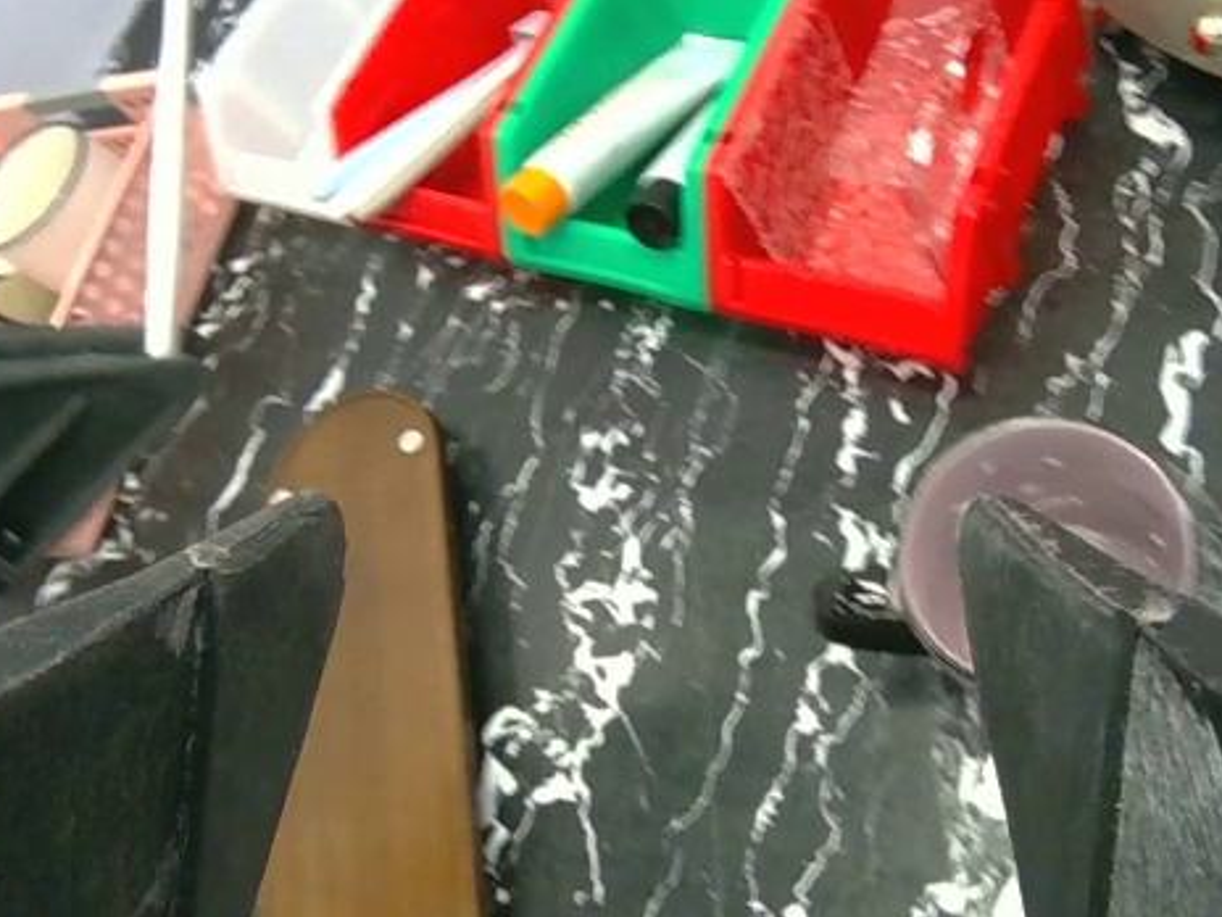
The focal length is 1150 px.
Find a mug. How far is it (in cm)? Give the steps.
Position in the image: (56, 175)
Edges: (11, 262), (78, 128)
Span in the image = √((78 - 11)² + (262 - 128)²) = 150 px
True span ≈ 8.5 cm
Distance from the camera = focal length · true span / span in the image = 1150 · 8.5 / 150 = 65.2 cm
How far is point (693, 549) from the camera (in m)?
0.49
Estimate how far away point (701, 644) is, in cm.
46.8
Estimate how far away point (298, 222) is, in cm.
69.8
